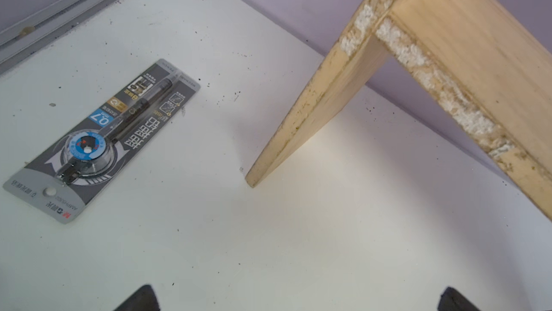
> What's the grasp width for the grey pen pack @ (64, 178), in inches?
2.3
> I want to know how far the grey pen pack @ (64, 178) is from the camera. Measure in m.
0.236
